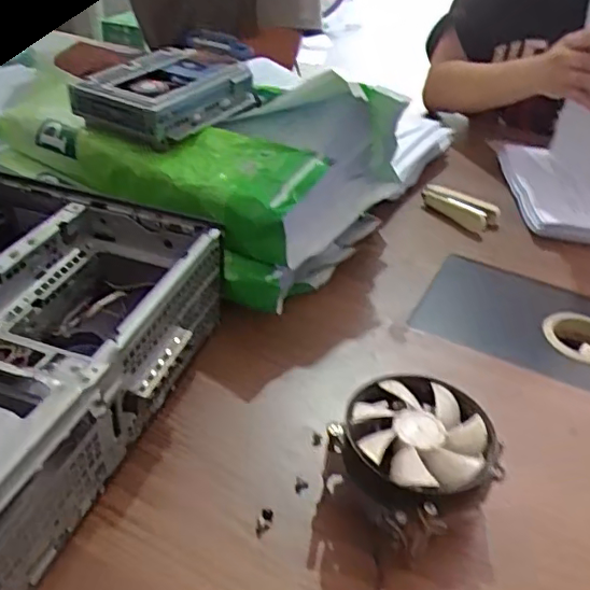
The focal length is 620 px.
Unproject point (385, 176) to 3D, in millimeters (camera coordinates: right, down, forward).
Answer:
(105, -137, 717)

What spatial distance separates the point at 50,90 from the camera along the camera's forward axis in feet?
2.341

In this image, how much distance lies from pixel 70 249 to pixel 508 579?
42.2cm

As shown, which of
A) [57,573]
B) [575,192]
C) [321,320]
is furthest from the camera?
[575,192]

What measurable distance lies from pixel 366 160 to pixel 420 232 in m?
0.115

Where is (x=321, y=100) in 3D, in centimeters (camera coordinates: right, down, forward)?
(2.8, -20.5, 65.5)

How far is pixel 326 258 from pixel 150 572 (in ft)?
1.140

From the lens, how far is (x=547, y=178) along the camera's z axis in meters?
0.920

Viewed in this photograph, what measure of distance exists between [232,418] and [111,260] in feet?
0.621

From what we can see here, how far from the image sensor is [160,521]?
0.408 metres

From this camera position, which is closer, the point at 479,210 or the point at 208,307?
the point at 208,307

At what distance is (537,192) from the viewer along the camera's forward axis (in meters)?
0.927

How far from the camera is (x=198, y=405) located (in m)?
0.496

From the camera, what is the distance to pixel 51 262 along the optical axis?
521mm

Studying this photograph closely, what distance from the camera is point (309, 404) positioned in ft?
1.613

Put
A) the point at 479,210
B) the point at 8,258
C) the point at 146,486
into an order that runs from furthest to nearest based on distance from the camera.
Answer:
the point at 479,210 → the point at 8,258 → the point at 146,486

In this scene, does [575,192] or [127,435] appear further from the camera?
[575,192]

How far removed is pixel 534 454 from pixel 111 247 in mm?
397

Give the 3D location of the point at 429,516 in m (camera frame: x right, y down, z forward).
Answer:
(0.077, 0.127, 0.356)

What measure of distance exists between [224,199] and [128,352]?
20.3 cm

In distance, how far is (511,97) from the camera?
0.937 metres

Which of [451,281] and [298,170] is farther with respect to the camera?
[451,281]

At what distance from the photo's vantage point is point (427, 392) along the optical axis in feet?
1.417
